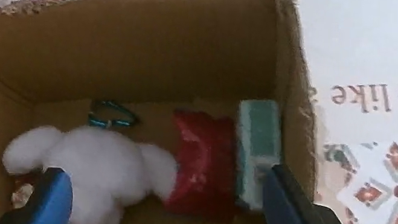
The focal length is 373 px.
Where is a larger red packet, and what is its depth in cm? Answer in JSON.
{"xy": [203, 168], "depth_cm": 24.2}
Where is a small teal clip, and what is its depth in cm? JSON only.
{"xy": [112, 116], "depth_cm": 31.6}
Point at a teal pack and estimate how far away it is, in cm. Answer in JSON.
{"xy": [257, 144], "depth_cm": 22.7}
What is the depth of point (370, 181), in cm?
25.4
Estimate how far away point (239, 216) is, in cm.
26.0
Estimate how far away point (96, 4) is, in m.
0.197
